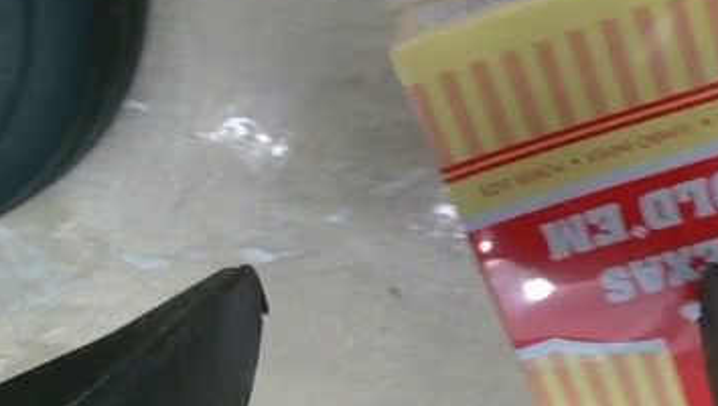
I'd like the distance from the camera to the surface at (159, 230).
From the lens, the surface at (159, 230) is about 0.179m away.

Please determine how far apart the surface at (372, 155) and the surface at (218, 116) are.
The distance of the surface at (372, 155) from the surface at (218, 116) is about 0.029m.

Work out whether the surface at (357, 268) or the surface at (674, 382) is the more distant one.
Of the surface at (357, 268) and the surface at (674, 382), the one sitting further away is the surface at (357, 268).

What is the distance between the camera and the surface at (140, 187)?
The surface at (140, 187) appears at a camera distance of 0.175m.

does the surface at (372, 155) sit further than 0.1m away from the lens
yes

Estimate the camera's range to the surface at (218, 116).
The depth at the surface at (218, 116) is 0.166m.

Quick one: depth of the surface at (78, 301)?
From the viewpoint of this photo, the surface at (78, 301) is 0.190m away.

